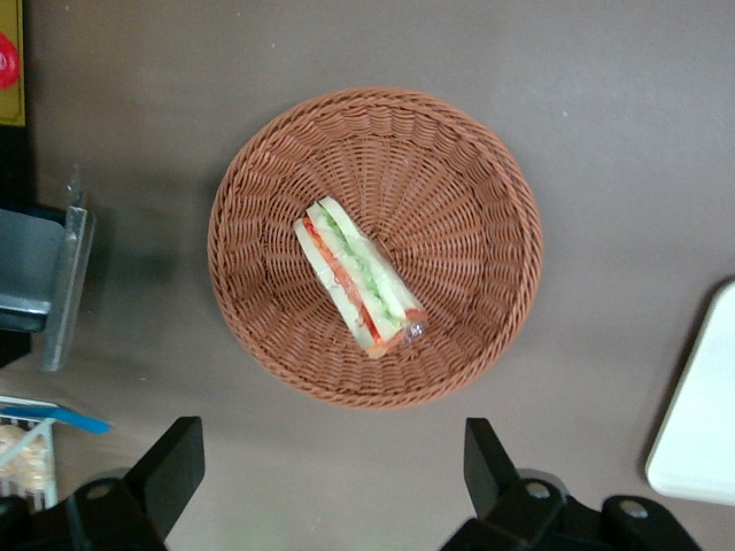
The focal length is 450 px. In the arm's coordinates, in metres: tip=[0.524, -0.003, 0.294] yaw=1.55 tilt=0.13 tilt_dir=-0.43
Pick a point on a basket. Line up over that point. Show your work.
Basket: pixel (482, 172)
Spot straight below the gripper: (366, 277)
Gap right in the picture ≈ 0.097 m
Gap up in the picture ≈ 0.077 m
Picture right, in the arm's axes = (cos(yaw), sin(yaw)) = (cos(1.55), sin(1.55)) = (0.021, 1.000)
Picture up, in the arm's axes = (-sin(yaw), cos(yaw)) = (-1.000, 0.021)
Move = gap right * picture right + gap up * picture up = 0.097 * (0.021, 1.000) + 0.077 * (-1.000, 0.021) = (-0.075, 0.099) m
Goal = tip + move = (0.524, -0.003) + (-0.075, 0.099) = (0.449, 0.096) m
Distance to move = sqrt((-0.075)^2 + 0.099^2) = 0.124 m
Lined up before moving (within 0.02 m)? 0.124 >= 0.02, so no
